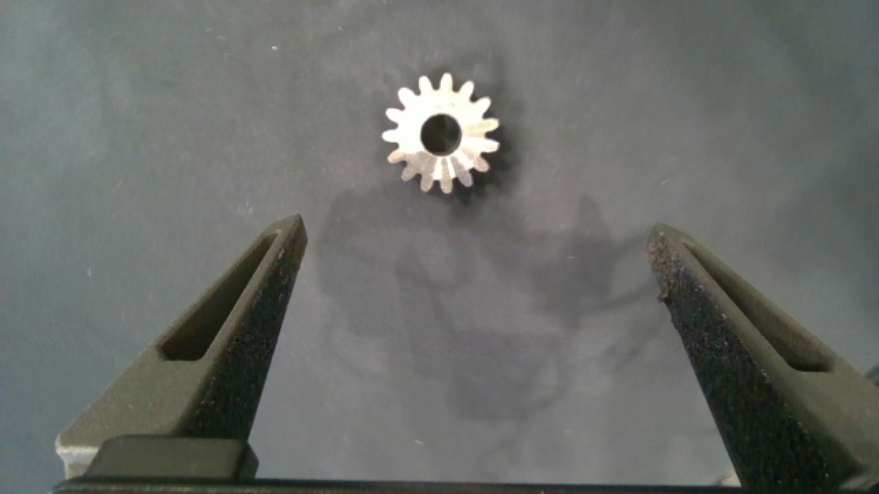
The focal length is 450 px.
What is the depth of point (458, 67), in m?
0.18
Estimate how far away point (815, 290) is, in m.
0.21
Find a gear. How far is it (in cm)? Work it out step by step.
Location: (437, 136)
Opposite edges: (427, 78), (452, 179)
Span in pixels = √((452 − 427)² + (179 − 78)²) = 104 px
Physical span ≈ 3.6 cm
Depth = focal length × physical span / span in pixels = 450 × 3.6 / 104 = 15.6 cm
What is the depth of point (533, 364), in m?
0.22
